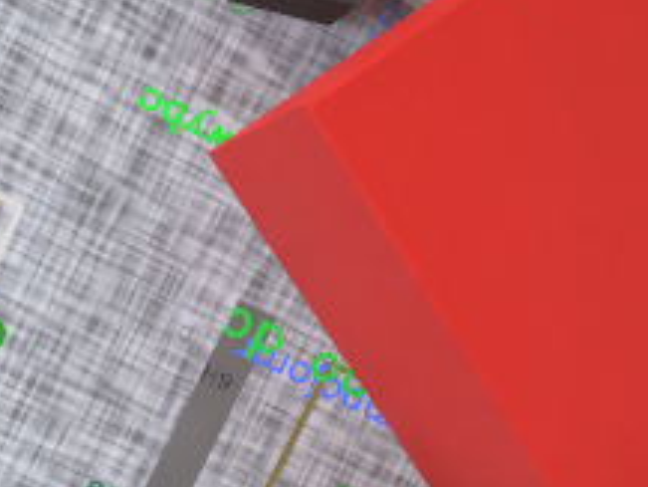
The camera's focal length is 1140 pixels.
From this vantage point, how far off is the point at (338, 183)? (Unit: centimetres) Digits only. 16.2
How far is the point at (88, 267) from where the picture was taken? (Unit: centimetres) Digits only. 24.2
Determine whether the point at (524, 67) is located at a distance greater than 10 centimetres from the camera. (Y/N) Y
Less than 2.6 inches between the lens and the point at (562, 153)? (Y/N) N
